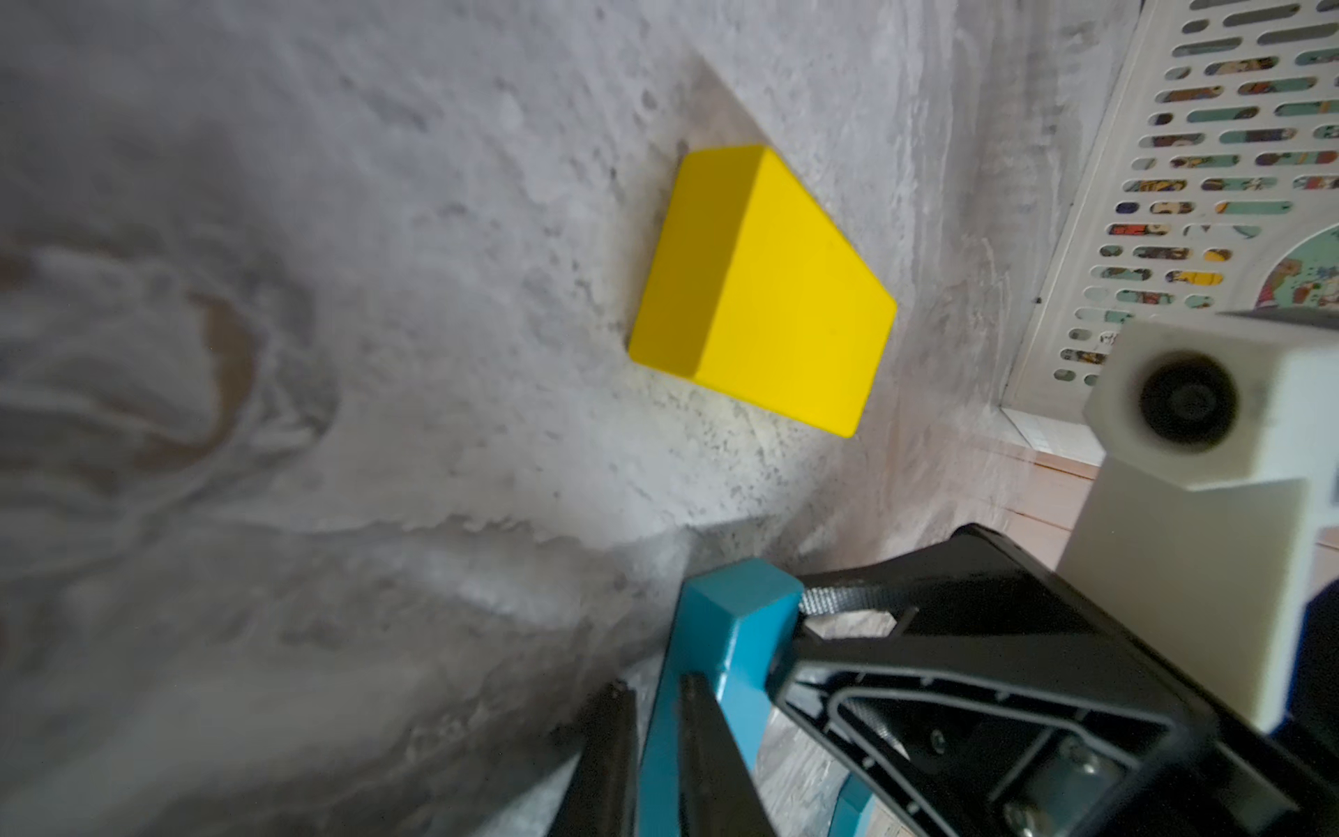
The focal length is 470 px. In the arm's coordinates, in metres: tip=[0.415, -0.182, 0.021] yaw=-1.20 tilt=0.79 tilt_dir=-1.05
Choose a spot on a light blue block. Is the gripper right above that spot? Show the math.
Light blue block: at (736, 612)
Spot straight below the gripper: (640, 678)
Gap right in the image ≈ 0.014 m
Gap up in the image ≈ 0.016 m
Image right, in the arm's axes = (cos(yaw), sin(yaw)) = (cos(-1.20), sin(-1.20)) = (0.362, -0.932)
Image up, in the arm's axes = (-sin(yaw), cos(yaw)) = (0.932, 0.362)
Move = gap right · image right + gap up · image up = 0.014 · (0.362, -0.932) + 0.016 · (0.932, 0.362) = (0.020, -0.007) m
Goal = tip + move = (0.415, -0.182) + (0.020, -0.007) = (0.435, -0.189) m
Length of the move = √(0.020² + (-0.007)²) = 0.021 m
Lined up (within 0.02 m)? 0.021 ≥ 0.02, so no
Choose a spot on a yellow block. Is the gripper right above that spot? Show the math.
Yellow block: at (764, 318)
Spot straight below the gripper: (640, 678)
Gap right in the image ≈ 0.012 m
Gap up in the image ≈ 0.070 m
Image right, in the arm's axes = (cos(yaw), sin(yaw)) = (cos(-1.20), sin(-1.20)) = (0.362, -0.932)
Image up, in the arm's axes = (-sin(yaw), cos(yaw)) = (0.932, 0.362)
Move = gap right · image right + gap up · image up = 0.012 · (0.362, -0.932) + 0.070 · (0.932, 0.362) = (0.070, 0.014) m
Goal = tip + move = (0.415, -0.182) + (0.070, 0.014) = (0.485, -0.168) m
Length of the move = √(0.070² + 0.014²) = 0.071 m
Lined up (within 0.02 m)? 0.071 ≥ 0.02, so no
